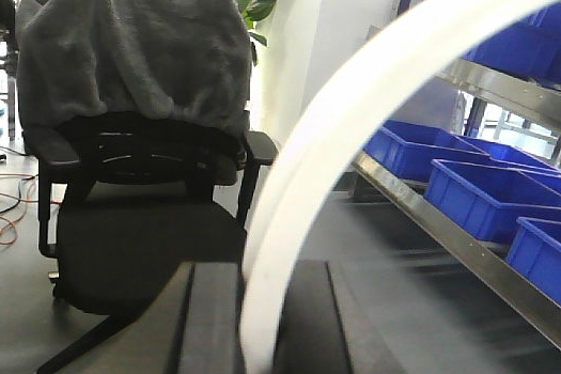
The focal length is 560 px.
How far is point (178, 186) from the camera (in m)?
1.72
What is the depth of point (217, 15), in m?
1.53
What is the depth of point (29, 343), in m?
1.54
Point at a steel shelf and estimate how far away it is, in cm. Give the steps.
Position in the image: (454, 235)
Endpoints: (476, 276), (496, 253)
Apparent size = √((496 - 476)² + (276 - 253)²) = 30 px
Physical size ≈ 9.7 cm
Depth = focal length · physical size / apparent size = 560 · 9.7 / 30 = 181.1 cm
